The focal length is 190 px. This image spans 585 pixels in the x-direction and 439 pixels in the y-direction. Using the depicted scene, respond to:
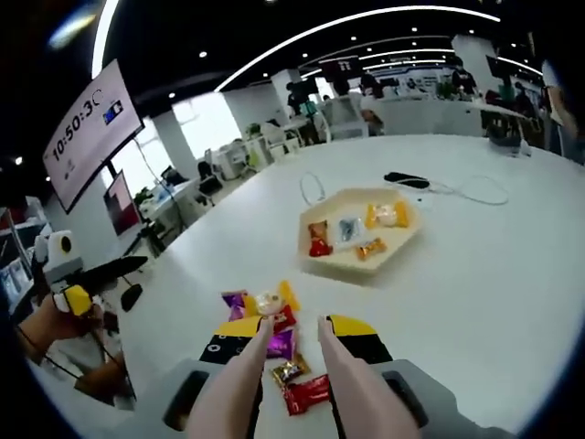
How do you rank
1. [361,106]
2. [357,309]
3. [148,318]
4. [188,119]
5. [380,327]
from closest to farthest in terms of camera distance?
[380,327]
[357,309]
[148,318]
[361,106]
[188,119]

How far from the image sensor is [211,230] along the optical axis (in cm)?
55.9

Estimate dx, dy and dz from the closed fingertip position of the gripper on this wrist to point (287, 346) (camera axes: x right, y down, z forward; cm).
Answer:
(-2.1, 7.7, 5.8)

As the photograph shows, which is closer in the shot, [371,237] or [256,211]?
[371,237]

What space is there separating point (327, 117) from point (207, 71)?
11.332 feet

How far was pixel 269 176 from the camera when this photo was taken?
0.80 m

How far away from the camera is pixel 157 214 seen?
166.0 centimetres

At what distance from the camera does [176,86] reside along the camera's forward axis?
2.80m

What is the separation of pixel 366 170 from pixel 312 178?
0.17 metres

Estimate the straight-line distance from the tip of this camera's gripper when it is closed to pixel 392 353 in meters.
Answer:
0.12

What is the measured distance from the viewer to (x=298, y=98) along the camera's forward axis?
327.4 centimetres

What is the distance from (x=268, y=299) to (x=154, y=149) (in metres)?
4.99

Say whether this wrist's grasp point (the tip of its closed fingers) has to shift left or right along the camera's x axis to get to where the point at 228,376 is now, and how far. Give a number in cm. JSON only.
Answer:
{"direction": "left", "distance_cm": 3.3}

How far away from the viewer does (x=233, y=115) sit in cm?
480.7

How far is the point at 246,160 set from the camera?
13.599 ft

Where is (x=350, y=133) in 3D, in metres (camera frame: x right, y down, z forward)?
(0.580, -0.985, 1.831)

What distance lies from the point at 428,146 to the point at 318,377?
733mm

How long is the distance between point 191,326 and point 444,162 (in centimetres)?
71.5

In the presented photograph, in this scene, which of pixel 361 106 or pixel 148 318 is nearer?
pixel 148 318

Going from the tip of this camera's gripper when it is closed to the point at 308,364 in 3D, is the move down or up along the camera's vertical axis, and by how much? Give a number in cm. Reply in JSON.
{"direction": "down", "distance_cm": 9.5}

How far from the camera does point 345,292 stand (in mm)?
238

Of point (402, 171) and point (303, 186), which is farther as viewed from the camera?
point (303, 186)

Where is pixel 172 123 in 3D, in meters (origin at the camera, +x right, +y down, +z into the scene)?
(-3.110, -2.616, 3.627)

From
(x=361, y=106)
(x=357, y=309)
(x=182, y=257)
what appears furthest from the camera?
(x=361, y=106)

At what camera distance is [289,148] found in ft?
3.14

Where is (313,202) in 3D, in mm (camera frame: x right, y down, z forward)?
(42, -59, 468)

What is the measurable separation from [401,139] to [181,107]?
5323mm
